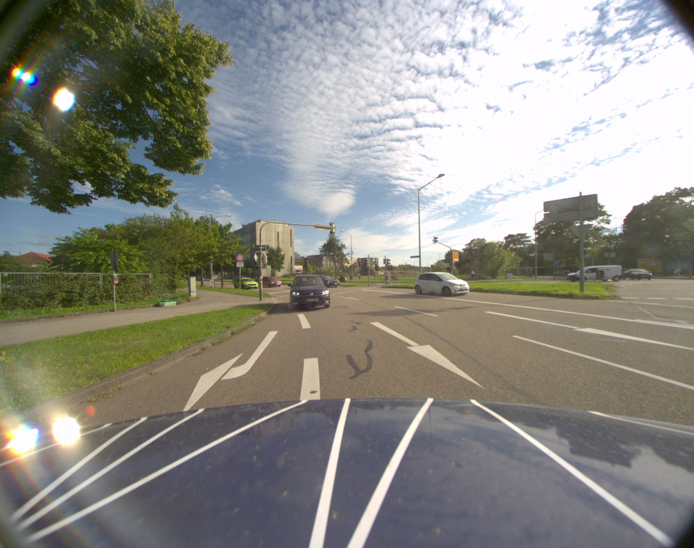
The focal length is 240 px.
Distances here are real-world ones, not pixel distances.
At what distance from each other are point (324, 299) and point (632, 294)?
16.8m

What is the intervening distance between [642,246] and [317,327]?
231 ft

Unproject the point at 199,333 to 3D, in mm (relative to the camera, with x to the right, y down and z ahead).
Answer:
(-4382, 1676, 7186)

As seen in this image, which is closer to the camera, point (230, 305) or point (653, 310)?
point (653, 310)

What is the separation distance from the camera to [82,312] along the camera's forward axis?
1147 centimetres

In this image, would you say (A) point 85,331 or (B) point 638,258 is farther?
(B) point 638,258

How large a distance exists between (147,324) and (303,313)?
575cm

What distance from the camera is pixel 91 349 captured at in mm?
5774

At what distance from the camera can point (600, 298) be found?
35.5ft

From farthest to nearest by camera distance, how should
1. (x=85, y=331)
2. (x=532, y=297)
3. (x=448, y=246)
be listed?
1. (x=448, y=246)
2. (x=532, y=297)
3. (x=85, y=331)

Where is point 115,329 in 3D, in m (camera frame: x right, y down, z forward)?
(-7.59, 1.73, 7.94)

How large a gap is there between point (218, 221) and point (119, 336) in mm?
34228

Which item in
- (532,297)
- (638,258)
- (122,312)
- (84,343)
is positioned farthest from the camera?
(638,258)

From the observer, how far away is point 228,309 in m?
12.5

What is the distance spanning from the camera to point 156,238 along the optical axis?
21628 mm

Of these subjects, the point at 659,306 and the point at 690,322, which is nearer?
the point at 690,322

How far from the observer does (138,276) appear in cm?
1812

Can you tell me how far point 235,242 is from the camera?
2823cm

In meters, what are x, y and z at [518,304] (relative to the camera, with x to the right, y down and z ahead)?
(7.74, 1.27, 11.10)

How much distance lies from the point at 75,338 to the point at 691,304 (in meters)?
21.2

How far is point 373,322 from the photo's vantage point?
8580 millimetres

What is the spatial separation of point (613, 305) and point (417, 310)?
7.63 m

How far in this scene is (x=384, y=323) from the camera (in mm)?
8305
